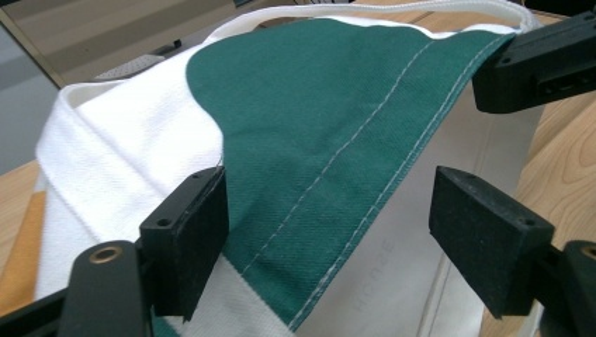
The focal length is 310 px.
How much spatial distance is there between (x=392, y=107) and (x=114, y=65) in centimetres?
146.2

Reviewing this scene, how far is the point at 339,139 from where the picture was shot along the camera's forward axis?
115mm

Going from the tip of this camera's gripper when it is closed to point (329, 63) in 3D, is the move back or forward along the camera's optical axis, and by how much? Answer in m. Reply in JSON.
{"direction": "forward", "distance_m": 0.036}

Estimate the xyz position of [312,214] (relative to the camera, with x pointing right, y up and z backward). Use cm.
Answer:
(0.5, -1.5, -10.0)

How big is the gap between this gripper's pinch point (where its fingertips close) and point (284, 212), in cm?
2.0

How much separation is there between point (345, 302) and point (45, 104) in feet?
4.696

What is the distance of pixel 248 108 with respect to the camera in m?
0.133

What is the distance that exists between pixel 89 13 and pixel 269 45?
1.329 m

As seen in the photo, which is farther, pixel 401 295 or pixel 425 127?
pixel 401 295

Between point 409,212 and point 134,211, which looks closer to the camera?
point 134,211

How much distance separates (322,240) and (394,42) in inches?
3.88

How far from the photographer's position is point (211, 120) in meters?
0.134

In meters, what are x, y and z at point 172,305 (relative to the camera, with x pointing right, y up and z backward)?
(-0.027, -0.030, -0.065)

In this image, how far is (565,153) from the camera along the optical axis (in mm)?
284

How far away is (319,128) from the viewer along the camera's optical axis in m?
0.123

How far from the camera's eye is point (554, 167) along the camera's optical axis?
0.276 m

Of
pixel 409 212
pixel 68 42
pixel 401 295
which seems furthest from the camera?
pixel 68 42

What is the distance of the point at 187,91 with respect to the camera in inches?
6.19

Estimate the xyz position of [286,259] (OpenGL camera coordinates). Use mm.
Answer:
(-4, -28, -94)

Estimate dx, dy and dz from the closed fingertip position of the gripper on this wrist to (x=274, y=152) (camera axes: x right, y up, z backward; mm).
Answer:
(-19, 14, -4)

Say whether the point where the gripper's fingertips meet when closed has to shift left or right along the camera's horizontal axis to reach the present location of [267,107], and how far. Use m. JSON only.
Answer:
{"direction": "left", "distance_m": 0.023}

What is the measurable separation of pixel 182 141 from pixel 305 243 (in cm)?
7.1

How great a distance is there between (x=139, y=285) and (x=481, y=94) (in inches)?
5.25

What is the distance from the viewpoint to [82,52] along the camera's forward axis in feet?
3.855

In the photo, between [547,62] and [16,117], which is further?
[16,117]

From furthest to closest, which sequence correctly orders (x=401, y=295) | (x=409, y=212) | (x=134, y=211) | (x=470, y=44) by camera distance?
(x=409, y=212) → (x=401, y=295) → (x=470, y=44) → (x=134, y=211)

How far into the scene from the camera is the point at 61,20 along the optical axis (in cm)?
109.2
